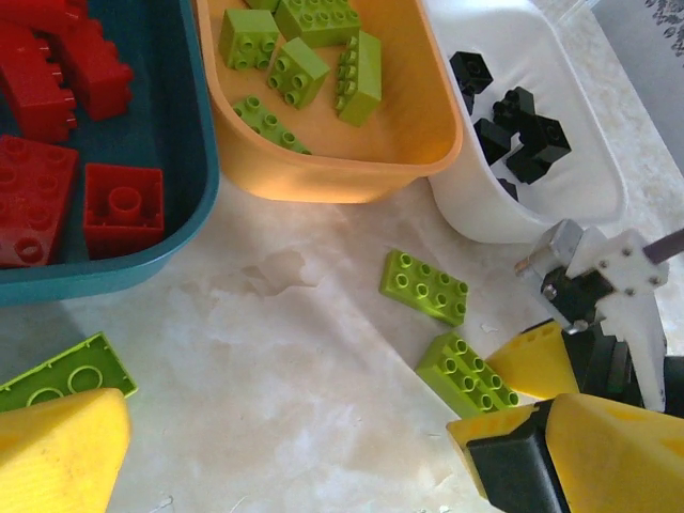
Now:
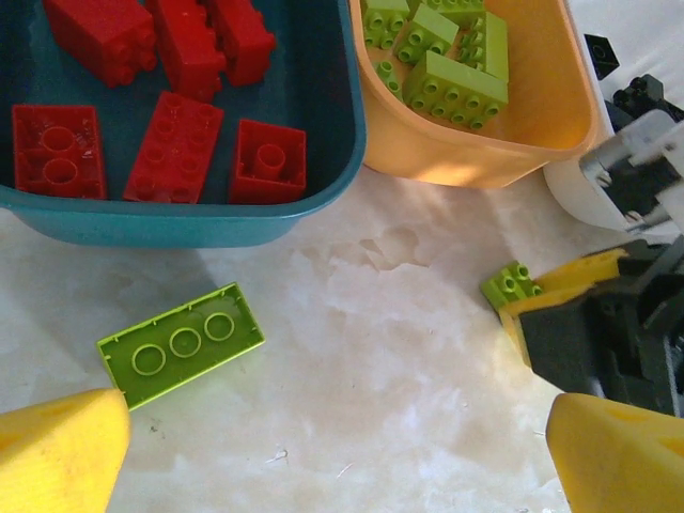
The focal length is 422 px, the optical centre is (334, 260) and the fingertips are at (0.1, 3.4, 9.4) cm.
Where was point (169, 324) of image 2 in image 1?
[26, 386]
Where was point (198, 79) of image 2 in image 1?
[43, 120]
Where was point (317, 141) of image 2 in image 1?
[181, 175]
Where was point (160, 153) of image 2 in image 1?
[2, 204]
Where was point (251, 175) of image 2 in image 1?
[101, 223]
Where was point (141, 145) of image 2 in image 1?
out of view
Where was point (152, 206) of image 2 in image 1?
out of view
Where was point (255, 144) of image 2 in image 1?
[106, 189]
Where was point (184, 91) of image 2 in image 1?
[29, 133]
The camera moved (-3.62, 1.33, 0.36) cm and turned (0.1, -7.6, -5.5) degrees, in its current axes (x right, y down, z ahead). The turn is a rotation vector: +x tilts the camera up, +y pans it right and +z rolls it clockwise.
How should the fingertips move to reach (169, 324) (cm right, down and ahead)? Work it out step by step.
Match in image 1: (26, 386)
Lens distortion: small
With the camera's turn undone = (26, 386) rotated by (-0.1, 7.6, 5.5) degrees = (95, 351)
Shift in x = 95 - 169 = -74 px
Pixels from centre = 95 - 334 = -239 px
Depth = (focal length · move right - pixels from centre · move ahead) / shift = (422 · (-3.62) - (-239) · 0.36) / (-74) = (-1527.64 - (-86.04)) / (-74) = -1441.6 / (-74) = 19.5 cm
Right of the camera = (x - centre x) · depth / focal length = (169 - 334) · 19.5 / 422 = -7.6 cm
Down from the camera = (y - centre y) · depth / focal length = (324 - 260) · 19.5 / 422 = 3.0 cm
From the fingertips = (right, down, depth) - fingertips = (-7.6, 3.0, 19.5) - (0.1, 3.4, 9.4) = (-7.7, -0.4, 10.1) cm
Between the fingers? no
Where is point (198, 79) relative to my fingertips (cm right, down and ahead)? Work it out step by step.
Match in image 1: (43, 120)
Lens distortion: small
With the camera's turn undone = (43, 120) rotated by (-0.1, 7.6, 5.5) degrees = (132, 109)
Shift in x = 132 - 198 = -66 px
Pixels from centre = 132 - 334 = -202 px
Depth = (focal length · move right - pixels from centre · move ahead) / shift = (422 · (-3.62) - (-202) · 0.36) / (-66) = (-1527.64 - (-72.72)) / (-66) = -1454.92 / (-66) = 22.0 cm
Right of the camera = (x - centre x) · depth / focal length = (198 - 334) · 22.0 / 422 = -7.1 cm
Down from the camera = (y - centre y) · depth / focal length = (79 - 260) · 22.0 / 422 = -9.4 cm
From the fingertips = (right, down, depth) - fingertips = (-7.1, -9.4, 22.0) - (0.1, 3.4, 9.4) = (-7.2, -12.8, 12.6) cm
Between the fingers? no
